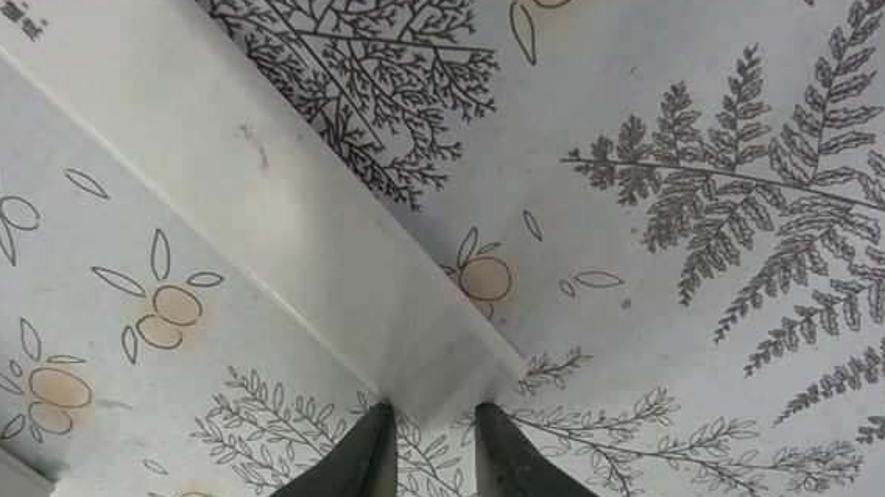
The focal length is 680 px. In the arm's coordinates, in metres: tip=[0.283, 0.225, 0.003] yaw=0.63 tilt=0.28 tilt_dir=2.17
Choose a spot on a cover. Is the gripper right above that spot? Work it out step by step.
Cover: at (239, 142)
Going straight down, the gripper lands at: (434, 417)
Offset right in the image ~ -0.031 m
Offset up in the image ~ 0.063 m
Image right, in the arm's axes = (cos(yaw), sin(yaw)) = (cos(0.63), sin(0.63)) = (0.808, 0.589)
Image up, in the arm's axes = (-sin(yaw), cos(yaw)) = (-0.589, 0.808)
Move = offset right * image right + offset up * image up = -0.031 * (0.808, 0.589) + 0.063 * (-0.589, 0.808) = (-0.062, 0.033) m
Goal = tip + move = (0.283, 0.225) + (-0.062, 0.033) = (0.221, 0.258) m
Distance to move = sqrt((-0.062)**2 + 0.033**2) = 0.070 m
Lined up (within 0.02 m)? 0.070 >= 0.02, so no
